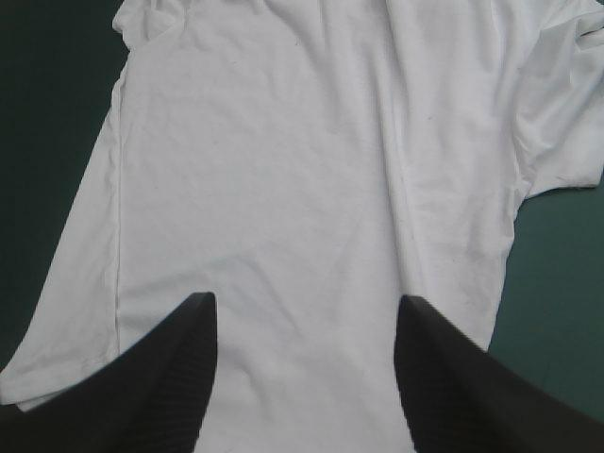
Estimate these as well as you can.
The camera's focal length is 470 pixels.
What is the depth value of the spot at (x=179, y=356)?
Roughly 3.6 in from the viewpoint.

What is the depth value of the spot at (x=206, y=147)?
Roughly 19.4 in from the viewpoint.

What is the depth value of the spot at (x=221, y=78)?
Roughly 20.5 in from the viewpoint.

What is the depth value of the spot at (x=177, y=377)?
Roughly 3.5 in from the viewpoint.

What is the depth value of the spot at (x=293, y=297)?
Roughly 15.7 in from the viewpoint.

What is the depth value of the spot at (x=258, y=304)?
Roughly 15.9 in from the viewpoint.

